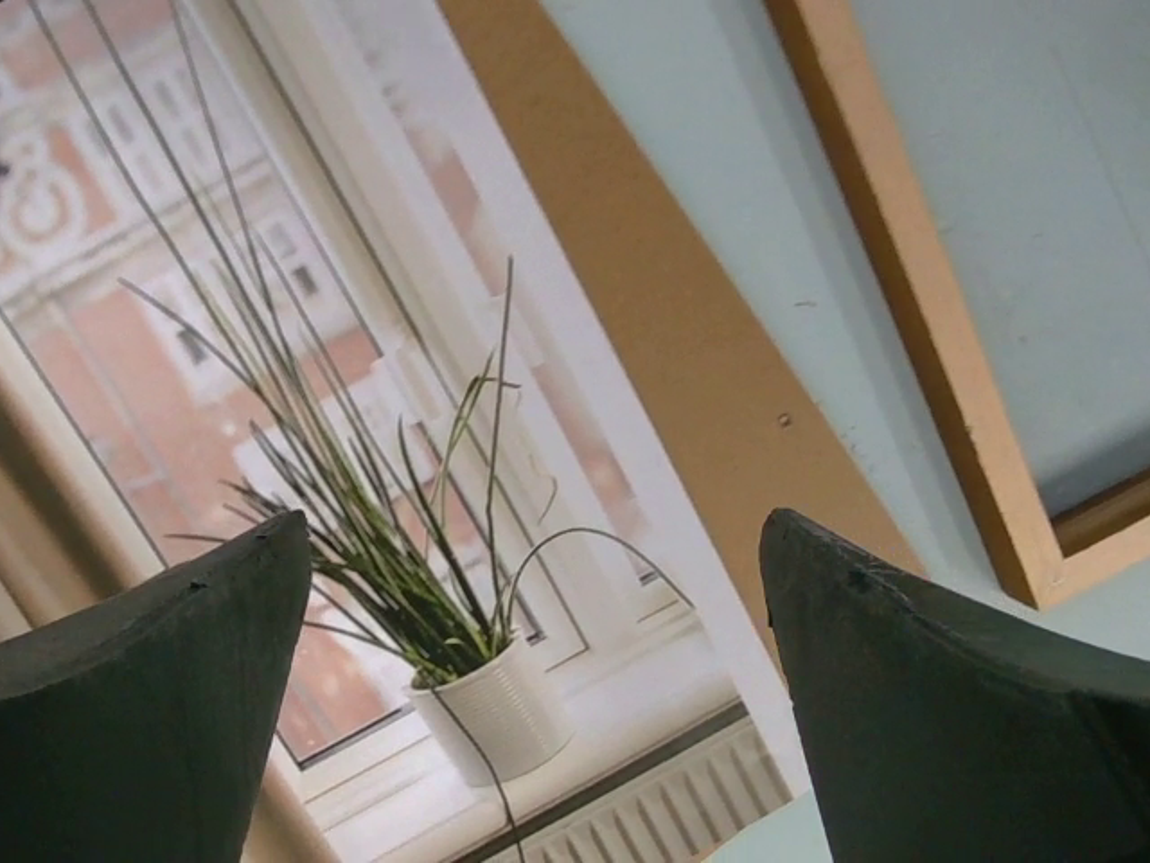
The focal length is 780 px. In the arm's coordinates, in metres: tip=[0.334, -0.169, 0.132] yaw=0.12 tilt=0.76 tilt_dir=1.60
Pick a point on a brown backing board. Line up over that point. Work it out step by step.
Brown backing board: pixel (712, 378)
Spot straight below the gripper: (508, 448)
Error right in the image: about 0.071 m
Error up in the image: about 0.023 m
Image right, in the arm's axes = (cos(yaw), sin(yaw)) = (cos(0.12), sin(0.12)) = (0.993, 0.120)
Image up, in the arm's axes = (-sin(yaw), cos(yaw)) = (-0.120, 0.993)
Move = error right * image right + error up * image up = 0.071 * (0.993, 0.120) + 0.023 * (-0.120, 0.993) = (0.068, 0.031) m
Target = tip + move = (0.334, -0.169) + (0.068, 0.031) = (0.402, -0.138) m
Length of the move = sqrt(0.068^2 + 0.031^2) = 0.075 m
Lined up already (within 0.02 m)? 0.075 >= 0.02, so no
